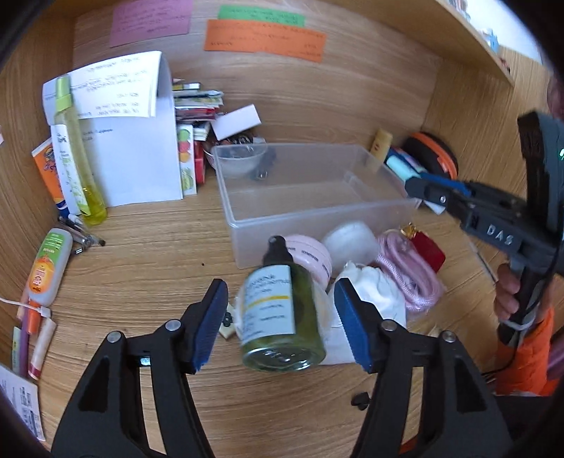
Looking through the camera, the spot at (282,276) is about 4.4 in away.
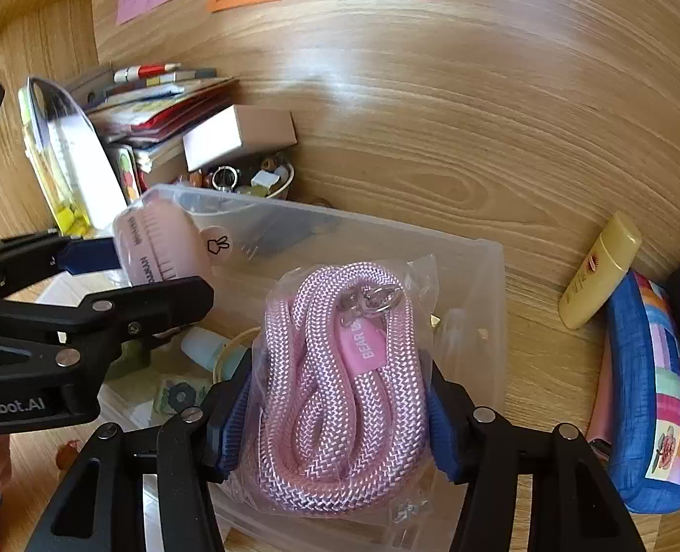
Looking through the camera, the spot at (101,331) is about 2.8 in away.
